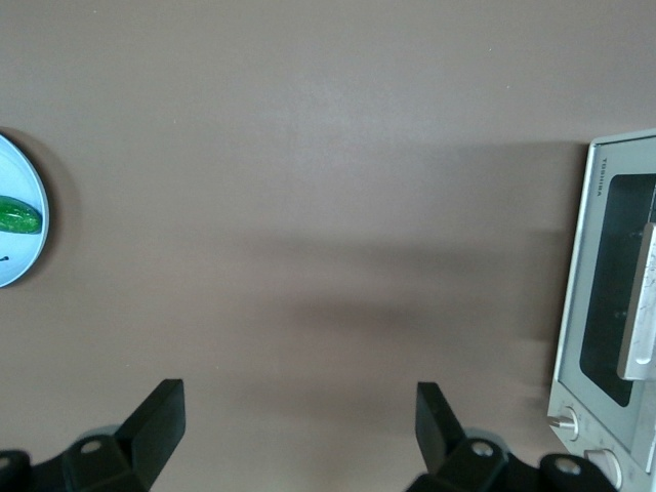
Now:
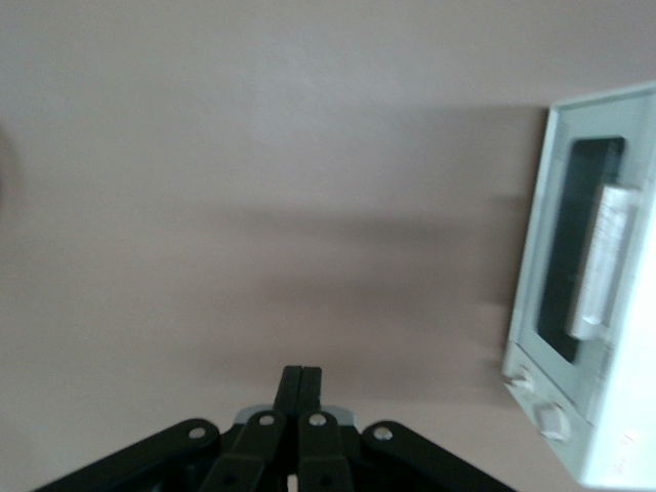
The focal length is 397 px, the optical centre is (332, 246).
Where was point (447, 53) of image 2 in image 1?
[483, 94]
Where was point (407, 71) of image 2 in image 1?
[443, 111]
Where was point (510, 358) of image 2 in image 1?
[554, 397]
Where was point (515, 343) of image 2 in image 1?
[558, 382]
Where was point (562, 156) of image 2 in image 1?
[602, 192]
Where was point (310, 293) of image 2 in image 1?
[347, 326]
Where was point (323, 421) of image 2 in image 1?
on the gripper
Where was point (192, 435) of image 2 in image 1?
on the gripper
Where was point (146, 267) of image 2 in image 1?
[191, 298]
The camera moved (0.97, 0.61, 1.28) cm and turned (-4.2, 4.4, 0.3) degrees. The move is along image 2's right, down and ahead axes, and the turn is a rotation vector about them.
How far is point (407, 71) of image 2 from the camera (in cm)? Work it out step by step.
Same point in image 1: (443, 111)
Lens distortion: small
Corrected for the turn = (443, 111) rotated by (4.2, -4.4, -0.3) degrees = (413, 80)
Shift in y = 80 − 71 = 9 px, too small to triangulate
Depth ≈ 46.6 cm
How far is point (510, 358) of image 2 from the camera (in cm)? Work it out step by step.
Same point in image 1: (554, 397)
Lens distortion: small
Corrected for the turn = (554, 397) rotated by (4.2, -4.4, -0.3) degrees = (512, 359)
Shift in x = 512 − 510 = 2 px, too small to triangulate
Depth ≈ 51.7 cm
